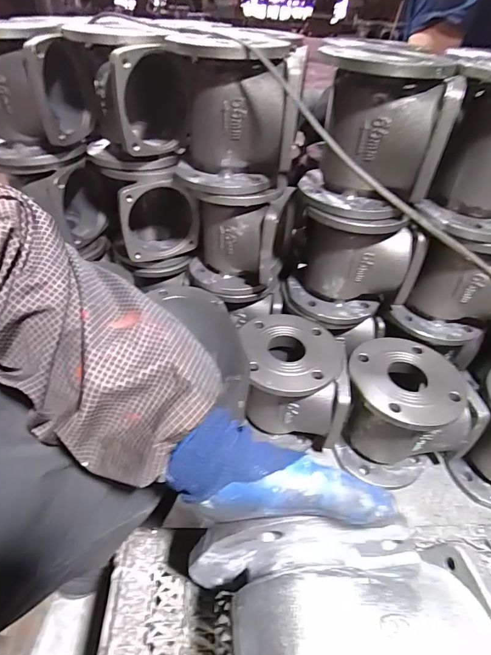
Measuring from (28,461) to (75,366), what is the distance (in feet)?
0.261

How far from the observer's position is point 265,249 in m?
0.664

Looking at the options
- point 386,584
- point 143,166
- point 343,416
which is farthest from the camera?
point 143,166

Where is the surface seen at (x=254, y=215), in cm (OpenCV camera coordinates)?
(1.5, -19.0, 65.5)

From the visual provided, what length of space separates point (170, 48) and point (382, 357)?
1.818ft

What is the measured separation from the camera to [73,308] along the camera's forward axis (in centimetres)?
24.9

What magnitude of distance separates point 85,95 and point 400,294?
0.684 meters

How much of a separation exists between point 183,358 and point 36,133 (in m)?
0.626

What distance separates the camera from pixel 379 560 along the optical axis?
0.317m

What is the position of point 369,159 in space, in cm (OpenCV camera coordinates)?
(17.4, -23.6, 53.8)

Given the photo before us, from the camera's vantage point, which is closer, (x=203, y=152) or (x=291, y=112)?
(x=291, y=112)

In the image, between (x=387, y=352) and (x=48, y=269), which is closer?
(x=48, y=269)

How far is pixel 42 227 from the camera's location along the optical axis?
0.252 m

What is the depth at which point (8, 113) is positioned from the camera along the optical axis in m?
0.634

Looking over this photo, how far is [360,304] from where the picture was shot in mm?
716

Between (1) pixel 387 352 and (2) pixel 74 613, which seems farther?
(1) pixel 387 352

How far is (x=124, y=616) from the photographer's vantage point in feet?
1.186

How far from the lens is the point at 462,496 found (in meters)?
0.663

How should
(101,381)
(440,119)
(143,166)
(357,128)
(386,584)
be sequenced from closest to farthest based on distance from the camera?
(101,381) → (386,584) → (440,119) → (357,128) → (143,166)

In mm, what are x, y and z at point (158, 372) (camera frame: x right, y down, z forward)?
(-53, 27, 237)

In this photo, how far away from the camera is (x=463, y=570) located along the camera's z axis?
277 millimetres

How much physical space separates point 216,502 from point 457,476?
24.13 inches

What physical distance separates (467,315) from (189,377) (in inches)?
22.86
